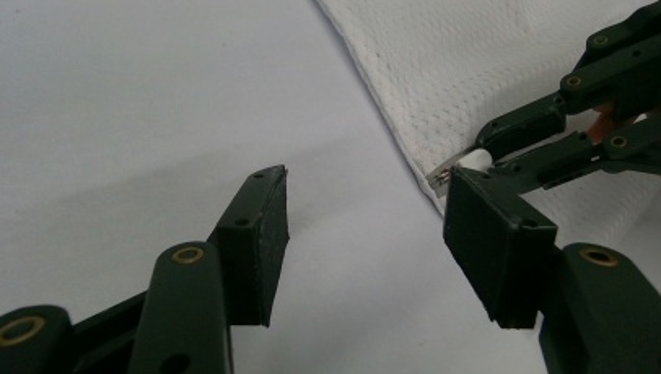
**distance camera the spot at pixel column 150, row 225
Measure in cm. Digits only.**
12.0

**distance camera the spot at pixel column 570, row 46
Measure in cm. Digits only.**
23.3

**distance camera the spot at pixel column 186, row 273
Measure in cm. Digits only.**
6.6

